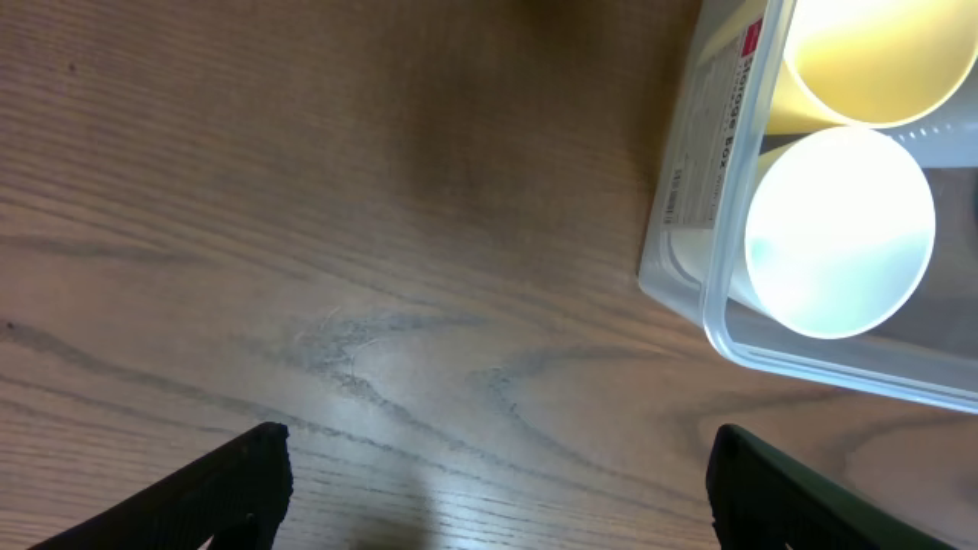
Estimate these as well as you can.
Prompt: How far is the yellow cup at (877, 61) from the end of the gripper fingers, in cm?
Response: 22.1

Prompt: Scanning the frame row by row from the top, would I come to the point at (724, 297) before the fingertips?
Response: yes

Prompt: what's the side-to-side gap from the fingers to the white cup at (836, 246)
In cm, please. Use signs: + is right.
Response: 13.2

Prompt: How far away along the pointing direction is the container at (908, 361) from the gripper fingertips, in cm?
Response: 17.1

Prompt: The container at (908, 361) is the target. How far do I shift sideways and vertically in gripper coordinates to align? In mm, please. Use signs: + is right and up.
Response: 246, -99

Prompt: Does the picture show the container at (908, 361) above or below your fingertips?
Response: above

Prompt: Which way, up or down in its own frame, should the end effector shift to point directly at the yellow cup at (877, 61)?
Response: up

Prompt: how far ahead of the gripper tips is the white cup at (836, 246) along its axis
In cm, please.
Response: 10.5

